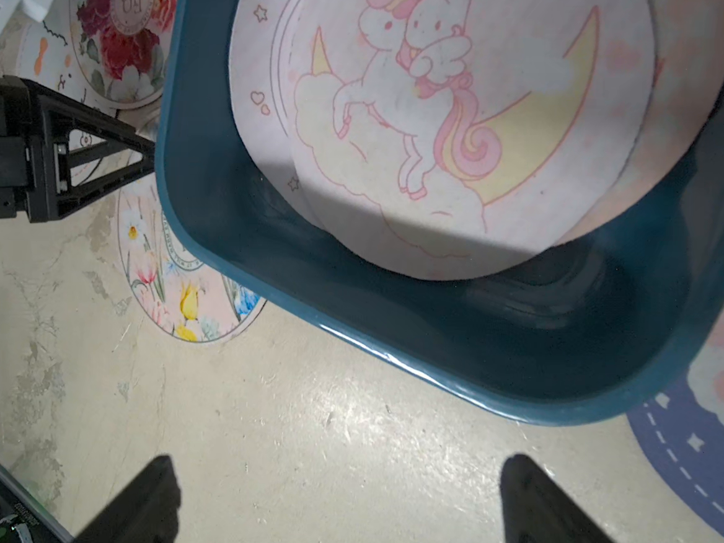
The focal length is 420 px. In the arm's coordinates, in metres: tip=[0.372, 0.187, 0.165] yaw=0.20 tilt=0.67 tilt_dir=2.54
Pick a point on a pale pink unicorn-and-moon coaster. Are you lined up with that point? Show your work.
Pale pink unicorn-and-moon coaster: pixel (447, 73)
Going straight down, the gripper lands at: (432, 394)
Error right in the picture: about -0.007 m (measured parallel to the ground, though from here the point appears right of the landing spot)
Error up in the picture: about 0.130 m
Picture right, in the arm's axes = (cos(yaw), sin(yaw)) = (cos(0.20), sin(0.20)) = (0.980, 0.199)
Picture up, in the arm's axes = (-sin(yaw), cos(yaw)) = (-0.199, 0.980)
Move = error right * picture right + error up * picture up = -0.007 * (0.980, 0.199) + 0.130 * (-0.199, 0.980) = (-0.033, 0.126) m
Goal = tip + move = (0.372, 0.187) + (-0.033, 0.126) = (0.339, 0.313) m
Length of the move = sqrt((-0.033)^2 + 0.126^2) = 0.130 m
Lined up (within 0.02 m)? 0.130 >= 0.02, so no
